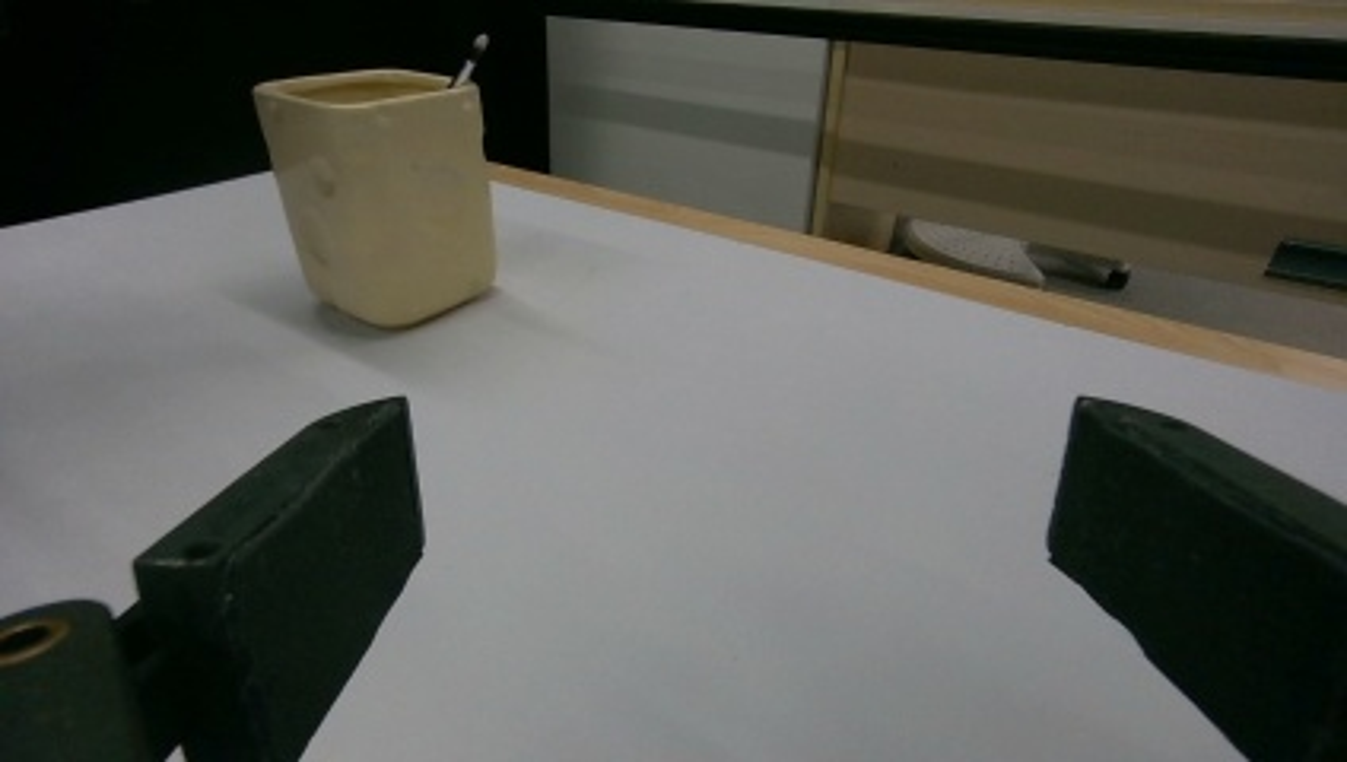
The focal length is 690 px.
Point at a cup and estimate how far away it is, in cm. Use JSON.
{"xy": [373, 134], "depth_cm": 29.4}
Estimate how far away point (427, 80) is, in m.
0.35
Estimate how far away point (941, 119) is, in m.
1.32
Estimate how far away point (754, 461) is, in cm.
26.4
